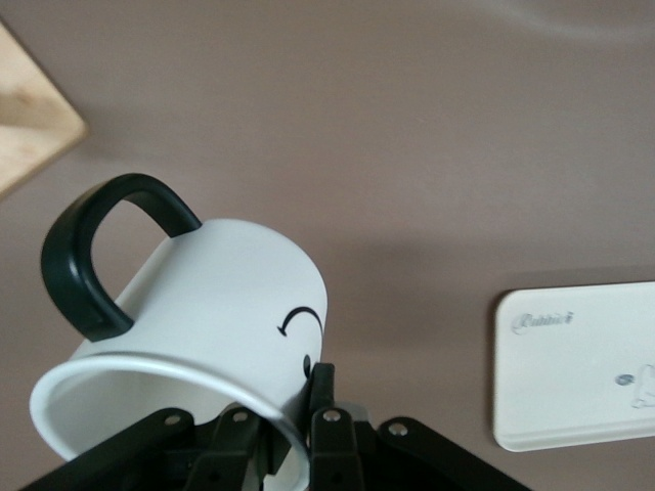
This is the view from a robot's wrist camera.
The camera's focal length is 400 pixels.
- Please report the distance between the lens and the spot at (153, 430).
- Roughly 10.9 cm from the viewpoint.
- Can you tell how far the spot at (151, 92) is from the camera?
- Estimated at 43.7 cm.
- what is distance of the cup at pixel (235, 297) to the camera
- Estimated at 13.9 cm.
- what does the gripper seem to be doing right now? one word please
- grasping
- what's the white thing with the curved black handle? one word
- mug
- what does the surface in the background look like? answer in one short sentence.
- it's a plain, smooth grayish-brown surface.
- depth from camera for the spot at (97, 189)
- Roughly 12.4 cm from the viewpoint.
